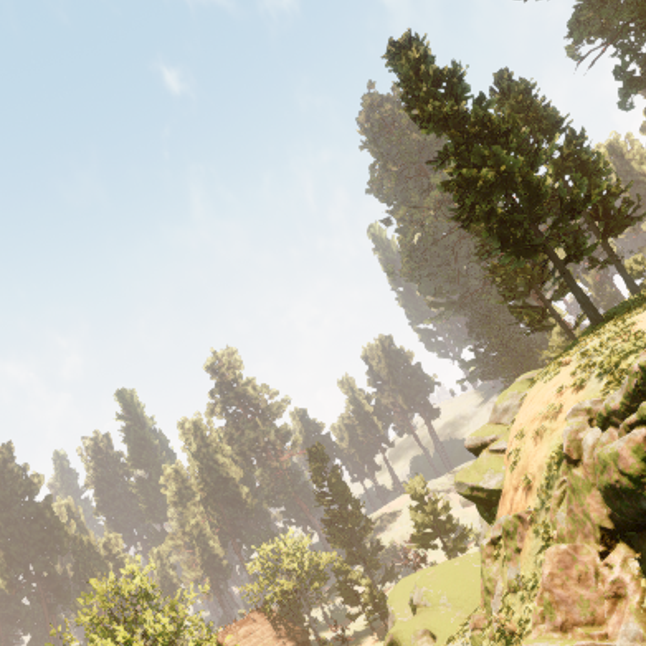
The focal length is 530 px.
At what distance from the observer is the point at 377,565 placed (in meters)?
63.9

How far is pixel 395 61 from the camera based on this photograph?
2741 cm

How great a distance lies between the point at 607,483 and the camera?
1102cm

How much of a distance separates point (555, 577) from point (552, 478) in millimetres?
4422

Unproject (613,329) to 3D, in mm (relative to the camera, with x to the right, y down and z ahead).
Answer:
(10217, 422, 19607)

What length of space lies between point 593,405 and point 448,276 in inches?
2593

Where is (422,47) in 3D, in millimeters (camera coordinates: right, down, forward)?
(4338, -12136, 26448)

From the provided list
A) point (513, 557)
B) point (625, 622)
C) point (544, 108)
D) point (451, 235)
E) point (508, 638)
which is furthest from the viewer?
point (451, 235)

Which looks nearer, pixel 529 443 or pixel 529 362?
pixel 529 443

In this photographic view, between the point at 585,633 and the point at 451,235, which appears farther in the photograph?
the point at 451,235

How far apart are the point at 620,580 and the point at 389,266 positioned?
70173 millimetres

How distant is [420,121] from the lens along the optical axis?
26.5 m

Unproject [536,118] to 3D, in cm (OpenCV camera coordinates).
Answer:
(1199, -1127, 3318)

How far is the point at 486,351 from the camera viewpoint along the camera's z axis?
7933 centimetres

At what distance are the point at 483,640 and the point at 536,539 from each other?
5.60 meters

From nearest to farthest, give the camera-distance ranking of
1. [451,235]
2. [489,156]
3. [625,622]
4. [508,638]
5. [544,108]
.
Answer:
[625,622] → [508,638] → [489,156] → [544,108] → [451,235]

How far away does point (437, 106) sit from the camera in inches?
988

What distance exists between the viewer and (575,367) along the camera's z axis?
1884 centimetres

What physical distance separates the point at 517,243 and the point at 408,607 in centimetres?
2493

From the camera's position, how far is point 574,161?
32.4 metres

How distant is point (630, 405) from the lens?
11.9m

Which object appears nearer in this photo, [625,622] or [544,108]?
[625,622]

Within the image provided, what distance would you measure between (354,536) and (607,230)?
5246cm
